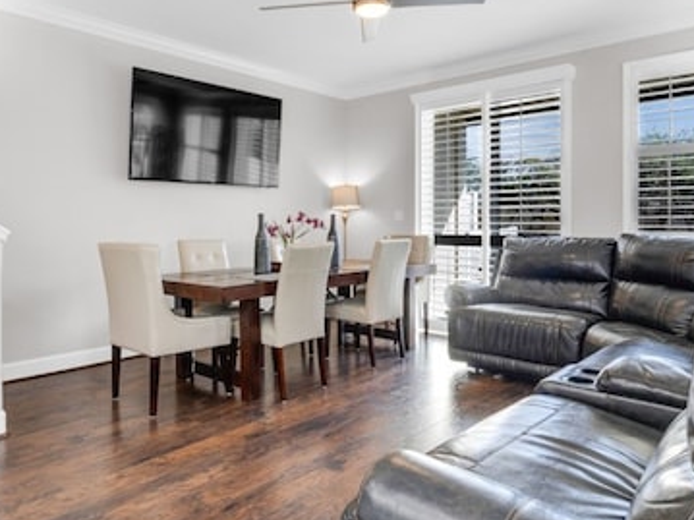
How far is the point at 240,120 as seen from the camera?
5089 mm

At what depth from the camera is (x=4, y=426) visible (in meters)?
2.81

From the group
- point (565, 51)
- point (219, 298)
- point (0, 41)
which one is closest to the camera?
point (219, 298)

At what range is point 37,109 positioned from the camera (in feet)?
12.7

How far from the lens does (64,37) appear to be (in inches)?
156

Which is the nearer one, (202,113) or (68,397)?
(68,397)

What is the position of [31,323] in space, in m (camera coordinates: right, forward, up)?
(-2.24, 3.89, -0.44)

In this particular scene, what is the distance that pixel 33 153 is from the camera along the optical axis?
3.87 meters

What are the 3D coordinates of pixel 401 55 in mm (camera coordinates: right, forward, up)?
(502, 4967, 1911)

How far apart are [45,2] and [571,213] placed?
4.38 meters

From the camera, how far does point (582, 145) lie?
455 centimetres

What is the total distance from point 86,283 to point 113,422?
5.23 feet

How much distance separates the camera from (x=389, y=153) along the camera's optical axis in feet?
19.6

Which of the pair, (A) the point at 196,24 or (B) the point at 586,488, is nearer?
(B) the point at 586,488

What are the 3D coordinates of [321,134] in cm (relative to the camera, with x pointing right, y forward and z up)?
(-28, 606, 142)

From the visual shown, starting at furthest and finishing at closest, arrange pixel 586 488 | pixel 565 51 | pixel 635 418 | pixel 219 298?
pixel 565 51 > pixel 219 298 > pixel 635 418 > pixel 586 488

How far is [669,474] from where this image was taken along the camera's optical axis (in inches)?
37.5

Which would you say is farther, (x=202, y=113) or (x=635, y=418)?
(x=202, y=113)

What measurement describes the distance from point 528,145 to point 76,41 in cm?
385

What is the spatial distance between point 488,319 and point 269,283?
1479mm

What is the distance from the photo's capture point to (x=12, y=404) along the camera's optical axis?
10.7 ft

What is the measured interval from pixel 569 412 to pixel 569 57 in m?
3.78

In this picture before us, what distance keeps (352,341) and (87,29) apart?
332cm
